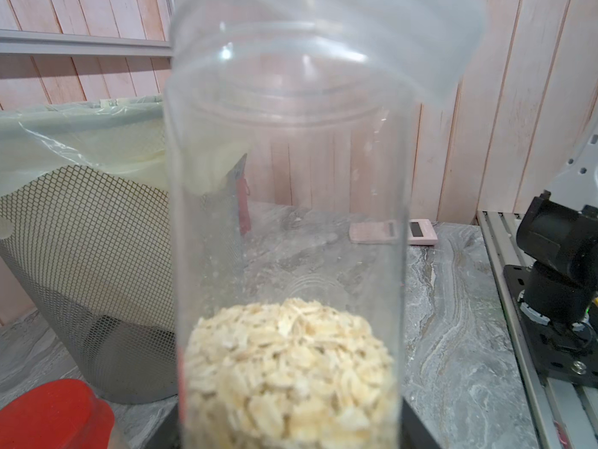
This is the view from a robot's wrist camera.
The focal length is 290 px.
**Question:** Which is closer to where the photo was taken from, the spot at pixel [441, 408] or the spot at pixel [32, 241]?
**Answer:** the spot at pixel [32, 241]

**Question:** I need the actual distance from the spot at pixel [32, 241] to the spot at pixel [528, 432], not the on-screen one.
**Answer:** 45.6 cm

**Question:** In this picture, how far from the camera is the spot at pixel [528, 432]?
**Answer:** 27.2 cm

